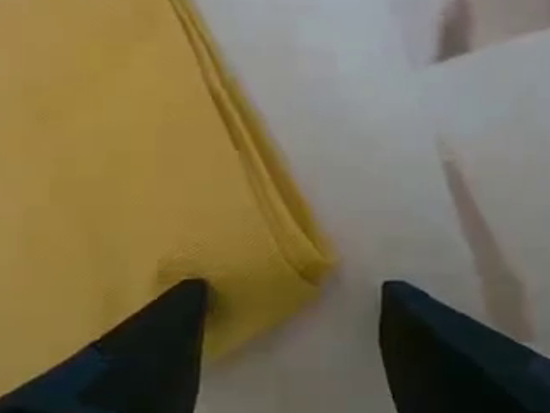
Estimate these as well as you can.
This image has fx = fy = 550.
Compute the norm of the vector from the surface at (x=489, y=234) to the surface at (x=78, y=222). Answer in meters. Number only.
0.093
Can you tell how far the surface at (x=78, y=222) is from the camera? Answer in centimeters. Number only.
13.0
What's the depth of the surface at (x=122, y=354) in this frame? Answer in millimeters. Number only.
71
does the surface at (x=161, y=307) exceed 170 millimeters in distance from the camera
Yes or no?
No.
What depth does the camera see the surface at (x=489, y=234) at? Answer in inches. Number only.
4.6
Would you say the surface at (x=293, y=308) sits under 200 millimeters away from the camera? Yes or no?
Yes.
